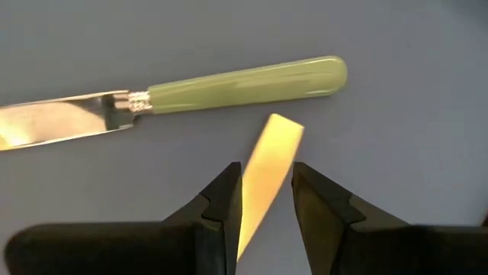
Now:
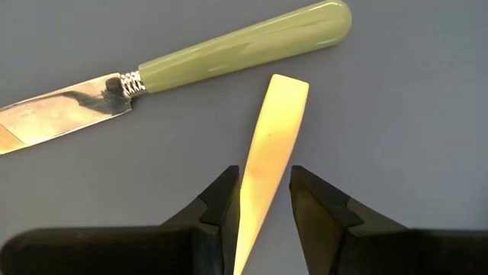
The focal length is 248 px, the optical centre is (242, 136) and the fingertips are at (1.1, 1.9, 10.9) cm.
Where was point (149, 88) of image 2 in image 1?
[155, 108]
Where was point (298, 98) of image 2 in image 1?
[292, 136]
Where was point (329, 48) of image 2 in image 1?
[325, 97]
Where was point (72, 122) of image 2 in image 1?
[71, 130]
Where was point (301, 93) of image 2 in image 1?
[296, 133]
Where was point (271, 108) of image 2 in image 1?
[267, 141]
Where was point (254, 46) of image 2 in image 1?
[258, 85]
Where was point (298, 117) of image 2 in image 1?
[292, 152]
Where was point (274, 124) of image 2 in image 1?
[269, 153]
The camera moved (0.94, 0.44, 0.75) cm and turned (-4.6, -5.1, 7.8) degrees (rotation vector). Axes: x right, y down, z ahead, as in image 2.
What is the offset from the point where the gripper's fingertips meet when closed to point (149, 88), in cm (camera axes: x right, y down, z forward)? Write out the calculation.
Match in image 1: (155, 108)
Lens distortion: small
Corrected for the turn = (155, 108) rotated by (4.6, 5.1, -7.8) degrees = (174, 99)
Shift in x = 174 - 149 = 25 px
Pixels from centre = 174 - 242 = -68 px
Depth = (focal length * move right - pixels from centre * move ahead) / shift = (248 * 0.94 - (-68) * 0.75) / 25 = (233.12 - (-51)) / 25 = 284.12 / 25 = 11.4 cm
Right of the camera = (x - centre x) * depth / focal length = (149 - 242) * 11.4 / 248 = -4.3 cm
Down from the camera = (y - centre y) * depth / focal length = (88 - 136) * 11.4 / 248 = -2.2 cm
Offset = (right, down, depth) - fingertips = (-4.3, -2.2, 11.4) - (1.1, 1.9, 10.9) = (-5.4, -4.1, 0.5) cm
If I closed now, would that point be between the fingertips? no
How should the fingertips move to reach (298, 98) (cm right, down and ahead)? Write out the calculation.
Match in image 1: (292, 136)
Lens distortion: small
Corrected for the turn = (292, 136) rotated by (4.6, 5.1, -7.8) degrees = (314, 107)
Shift in x = 314 - 298 = 16 px
Pixels from centre = 314 - 242 = 72 px
Depth = (focal length * move right - pixels from centre * move ahead) / shift = (248 * 0.94 - 72 * 0.75) / 16 = (233.12 - 54) / 16 = 179.12 / 16 = 11.2 cm
Right of the camera = (x - centre x) * depth / focal length = (298 - 242) * 11.2 / 248 = 2.5 cm
Down from the camera = (y - centre y) * depth / focal length = (98 - 136) * 11.2 / 248 = -1.7 cm
Offset = (right, down, depth) - fingertips = (2.5, -1.7, 11.2) - (1.1, 1.9, 10.9) = (1.4, -3.6, 0.3) cm
If I closed now, would that point be between the fingertips? no
